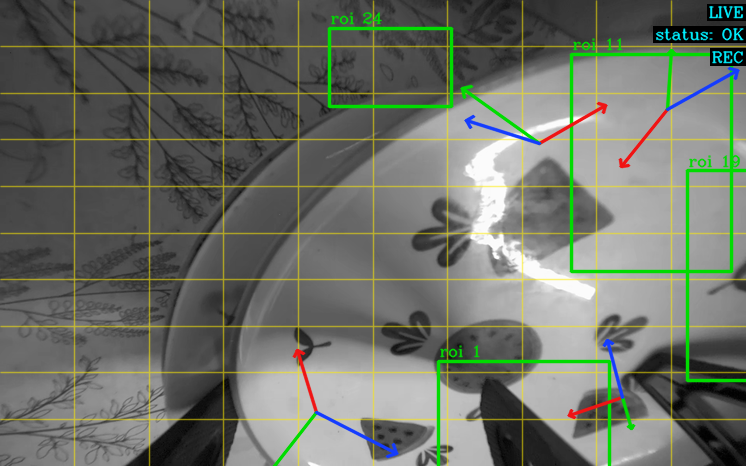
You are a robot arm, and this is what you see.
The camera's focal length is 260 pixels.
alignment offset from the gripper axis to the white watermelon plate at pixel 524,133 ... right: 4.0 centimetres, up: 8.2 centimetres
